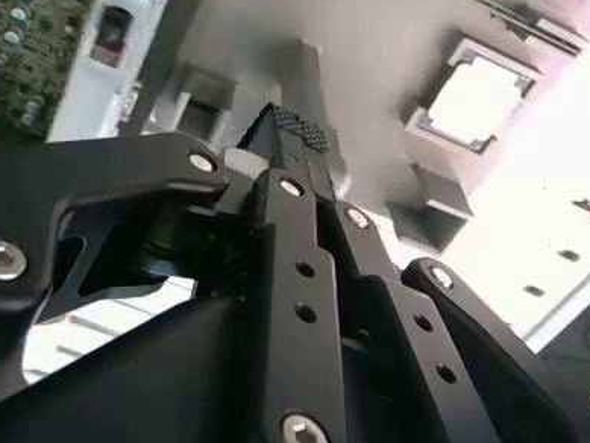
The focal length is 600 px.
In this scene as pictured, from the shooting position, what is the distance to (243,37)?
1.135ft

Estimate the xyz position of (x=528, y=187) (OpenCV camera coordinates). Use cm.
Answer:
(15.9, -2.4, 42.4)

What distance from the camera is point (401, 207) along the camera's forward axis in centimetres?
42.0

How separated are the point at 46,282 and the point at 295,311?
3.4 cm

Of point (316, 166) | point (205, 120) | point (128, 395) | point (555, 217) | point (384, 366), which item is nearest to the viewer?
point (128, 395)

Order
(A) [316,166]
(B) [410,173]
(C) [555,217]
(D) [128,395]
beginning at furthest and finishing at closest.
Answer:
(C) [555,217] > (B) [410,173] > (A) [316,166] > (D) [128,395]

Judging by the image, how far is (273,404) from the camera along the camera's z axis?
69 mm

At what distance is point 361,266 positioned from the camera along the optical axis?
0.377ft

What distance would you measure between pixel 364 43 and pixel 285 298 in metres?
0.290

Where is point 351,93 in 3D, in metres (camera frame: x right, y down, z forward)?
(0.034, -0.079, 0.369)

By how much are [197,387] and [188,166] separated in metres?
0.048

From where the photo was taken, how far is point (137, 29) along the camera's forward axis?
18.1 centimetres

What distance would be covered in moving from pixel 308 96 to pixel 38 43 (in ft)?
0.543

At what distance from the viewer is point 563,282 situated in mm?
475

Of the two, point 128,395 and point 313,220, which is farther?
point 313,220

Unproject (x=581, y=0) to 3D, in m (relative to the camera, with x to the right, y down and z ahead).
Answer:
(0.161, -0.124, 0.340)

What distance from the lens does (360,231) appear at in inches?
5.01

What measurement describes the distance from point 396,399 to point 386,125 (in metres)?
0.309

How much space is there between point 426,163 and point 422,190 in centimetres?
2.4

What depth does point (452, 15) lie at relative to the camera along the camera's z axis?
342 mm

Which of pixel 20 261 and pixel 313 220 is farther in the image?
pixel 313 220

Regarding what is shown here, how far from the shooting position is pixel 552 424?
102 millimetres
